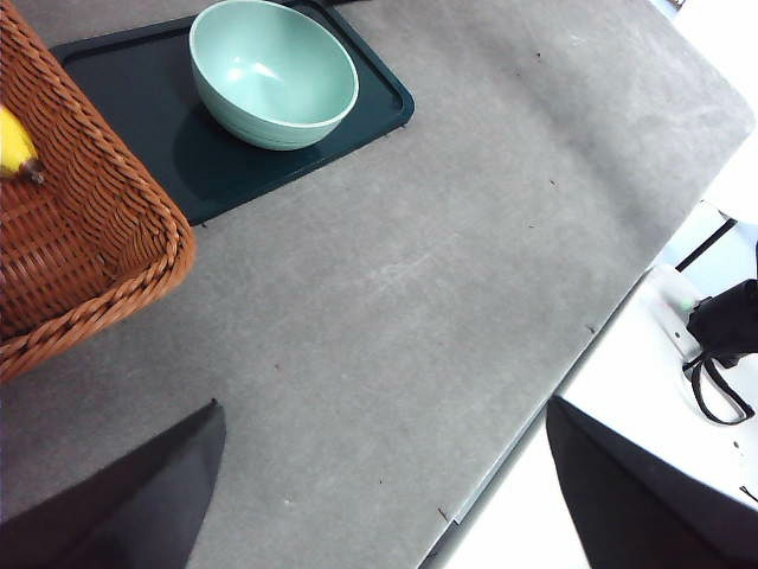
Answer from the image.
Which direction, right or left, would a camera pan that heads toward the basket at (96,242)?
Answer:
Left
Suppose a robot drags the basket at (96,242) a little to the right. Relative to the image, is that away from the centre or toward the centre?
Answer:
Toward the centre
